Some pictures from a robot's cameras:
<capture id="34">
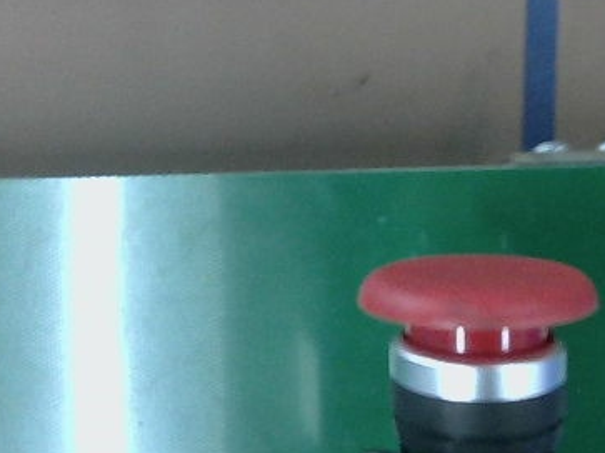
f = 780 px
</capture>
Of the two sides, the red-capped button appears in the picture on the right.
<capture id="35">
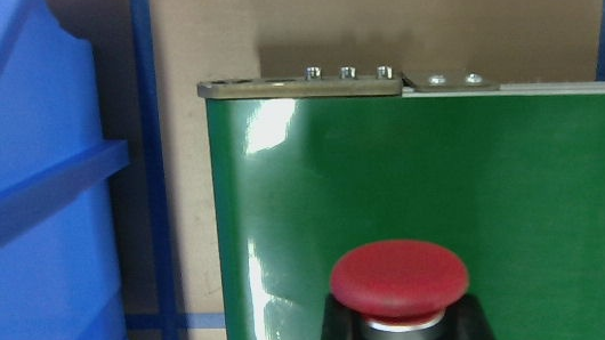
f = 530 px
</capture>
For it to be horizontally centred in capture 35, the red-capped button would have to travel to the left.
